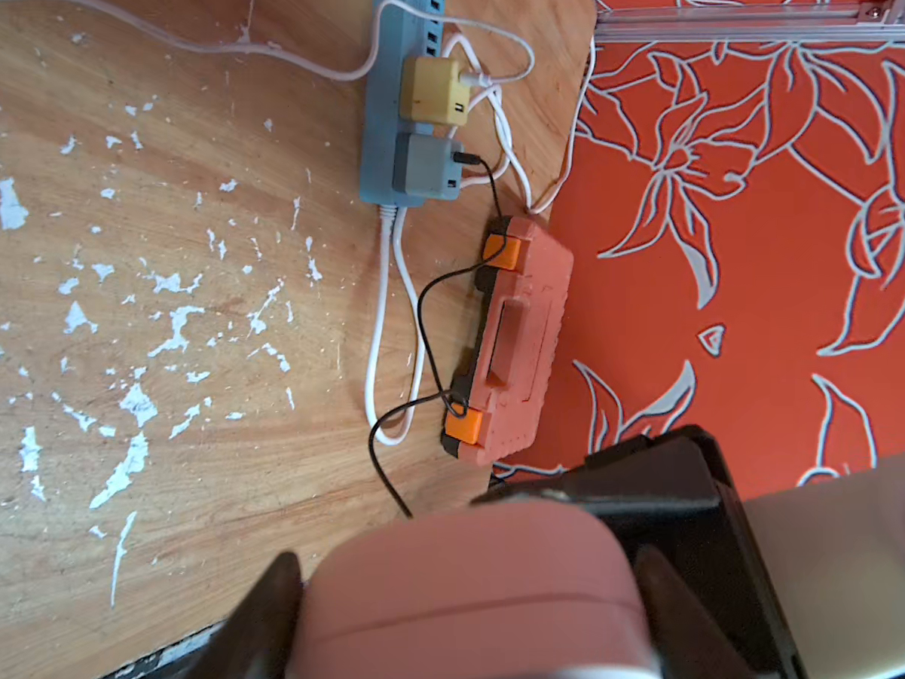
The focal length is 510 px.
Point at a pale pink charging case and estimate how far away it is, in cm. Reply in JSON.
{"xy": [474, 641], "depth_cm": 6.7}
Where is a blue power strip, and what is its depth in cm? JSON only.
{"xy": [408, 35], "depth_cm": 36.4}
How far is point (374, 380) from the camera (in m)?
0.46
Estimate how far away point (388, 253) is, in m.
0.43
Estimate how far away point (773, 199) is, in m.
0.72
